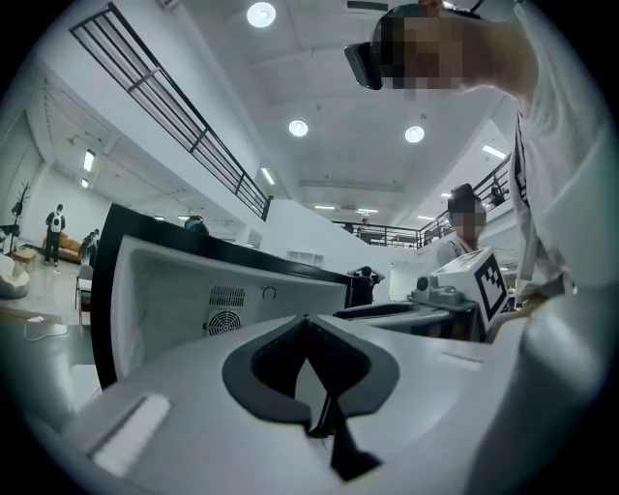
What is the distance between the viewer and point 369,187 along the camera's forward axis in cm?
635.8

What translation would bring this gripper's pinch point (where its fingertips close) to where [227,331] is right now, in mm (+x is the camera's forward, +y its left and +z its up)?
(190, 198, -164)

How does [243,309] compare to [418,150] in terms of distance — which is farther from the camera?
[418,150]

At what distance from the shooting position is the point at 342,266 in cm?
393.6

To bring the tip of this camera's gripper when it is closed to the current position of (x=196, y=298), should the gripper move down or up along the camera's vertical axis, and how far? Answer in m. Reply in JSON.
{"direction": "down", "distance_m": 0.070}

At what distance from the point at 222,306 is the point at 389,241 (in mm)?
6690

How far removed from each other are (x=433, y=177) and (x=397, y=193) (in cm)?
190.5

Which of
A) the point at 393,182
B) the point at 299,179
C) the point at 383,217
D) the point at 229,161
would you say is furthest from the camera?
the point at 383,217

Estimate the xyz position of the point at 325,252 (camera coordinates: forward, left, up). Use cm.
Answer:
(413.7, -57.9, -27.8)

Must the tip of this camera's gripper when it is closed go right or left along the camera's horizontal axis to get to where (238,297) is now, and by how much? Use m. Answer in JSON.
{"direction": "left", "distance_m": 0.180}

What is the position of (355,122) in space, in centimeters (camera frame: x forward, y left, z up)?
(365.4, -157.7, 381.2)

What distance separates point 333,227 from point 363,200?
429.9 centimetres

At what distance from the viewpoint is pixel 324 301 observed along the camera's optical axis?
350 mm

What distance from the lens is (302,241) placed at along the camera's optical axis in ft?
14.41

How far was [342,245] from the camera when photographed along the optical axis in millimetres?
4118

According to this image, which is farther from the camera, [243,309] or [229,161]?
[229,161]

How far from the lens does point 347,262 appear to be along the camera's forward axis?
3948 millimetres

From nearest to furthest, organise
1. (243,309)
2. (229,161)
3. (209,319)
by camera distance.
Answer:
(209,319) < (243,309) < (229,161)

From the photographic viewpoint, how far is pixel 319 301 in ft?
1.18

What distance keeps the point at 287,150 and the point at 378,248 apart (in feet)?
16.28

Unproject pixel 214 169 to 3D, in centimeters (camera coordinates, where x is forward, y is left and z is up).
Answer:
(279.0, 207.5, 168.0)

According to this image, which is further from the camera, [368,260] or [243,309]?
[368,260]

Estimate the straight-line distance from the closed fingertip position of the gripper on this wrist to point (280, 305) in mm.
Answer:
360

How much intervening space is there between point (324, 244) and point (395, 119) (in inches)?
175.90

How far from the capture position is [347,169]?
5673mm

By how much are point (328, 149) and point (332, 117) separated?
1291 millimetres

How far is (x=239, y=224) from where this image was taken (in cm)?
401.2
